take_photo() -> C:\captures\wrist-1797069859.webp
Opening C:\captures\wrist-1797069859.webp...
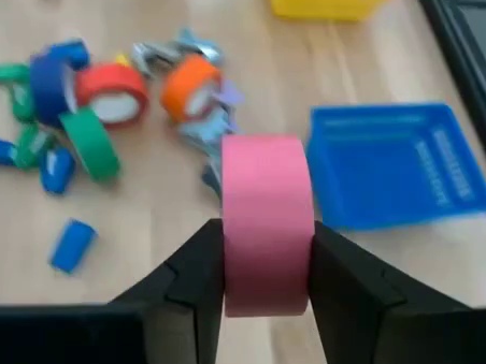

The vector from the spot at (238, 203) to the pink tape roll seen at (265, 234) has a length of 0.011m.
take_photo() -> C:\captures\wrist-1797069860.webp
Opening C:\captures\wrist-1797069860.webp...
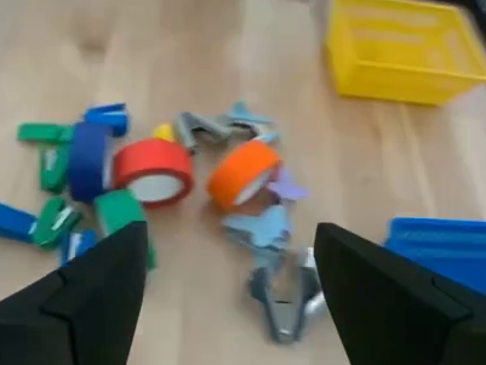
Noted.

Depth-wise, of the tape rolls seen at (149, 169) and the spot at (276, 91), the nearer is the tape rolls seen at (149, 169).
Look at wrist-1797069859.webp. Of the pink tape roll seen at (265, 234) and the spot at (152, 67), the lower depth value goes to the pink tape roll seen at (265, 234).
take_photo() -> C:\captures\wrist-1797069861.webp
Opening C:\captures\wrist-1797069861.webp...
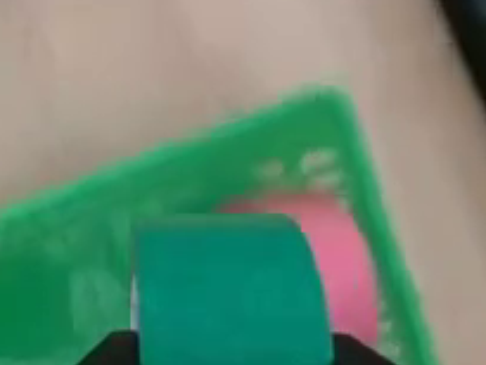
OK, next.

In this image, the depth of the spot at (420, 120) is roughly 0.308m.
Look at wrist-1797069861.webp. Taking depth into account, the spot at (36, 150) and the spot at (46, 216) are 0.022m apart.
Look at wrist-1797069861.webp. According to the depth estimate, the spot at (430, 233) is 0.307m from the camera.
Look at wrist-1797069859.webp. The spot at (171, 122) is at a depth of 0.346m.
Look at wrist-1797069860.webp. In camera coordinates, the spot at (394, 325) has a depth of 0.075m.
